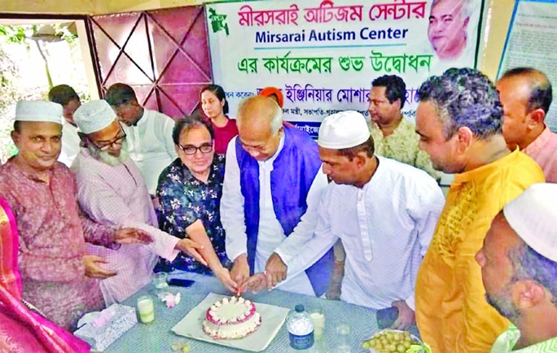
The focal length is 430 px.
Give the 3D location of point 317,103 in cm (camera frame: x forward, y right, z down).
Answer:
(152, 14, -26)

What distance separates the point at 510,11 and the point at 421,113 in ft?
1.29

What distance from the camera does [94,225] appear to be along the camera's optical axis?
1.72 metres

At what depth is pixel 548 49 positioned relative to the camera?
3.82 feet

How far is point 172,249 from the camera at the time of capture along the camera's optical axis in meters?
1.76

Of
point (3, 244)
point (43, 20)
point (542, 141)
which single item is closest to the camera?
point (542, 141)

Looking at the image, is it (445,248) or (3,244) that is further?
(3,244)

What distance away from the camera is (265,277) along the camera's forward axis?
1686 millimetres

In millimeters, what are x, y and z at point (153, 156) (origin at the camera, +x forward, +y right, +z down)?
(1733, -499, -78)

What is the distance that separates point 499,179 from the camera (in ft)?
3.46

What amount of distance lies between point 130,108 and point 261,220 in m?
0.69

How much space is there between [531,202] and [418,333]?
0.71 metres

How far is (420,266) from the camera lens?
4.47 ft

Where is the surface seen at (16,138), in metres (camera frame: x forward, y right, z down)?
(1.53, -0.92, -0.14)

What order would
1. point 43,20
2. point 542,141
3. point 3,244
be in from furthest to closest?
1. point 43,20
2. point 3,244
3. point 542,141

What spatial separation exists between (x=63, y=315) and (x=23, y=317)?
0.23 m

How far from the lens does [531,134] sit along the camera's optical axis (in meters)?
1.15

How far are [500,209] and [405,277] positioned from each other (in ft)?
1.63

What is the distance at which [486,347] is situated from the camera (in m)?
1.12

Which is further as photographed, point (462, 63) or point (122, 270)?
point (122, 270)

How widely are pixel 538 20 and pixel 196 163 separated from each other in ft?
3.92

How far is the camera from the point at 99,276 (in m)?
1.76
